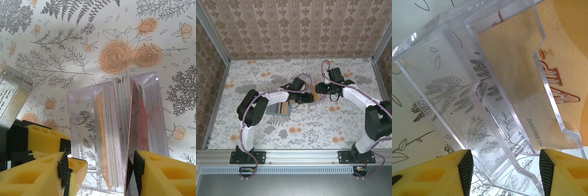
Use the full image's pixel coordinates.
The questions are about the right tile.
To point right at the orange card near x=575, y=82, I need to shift 0.03m to the right and 0.05m up.
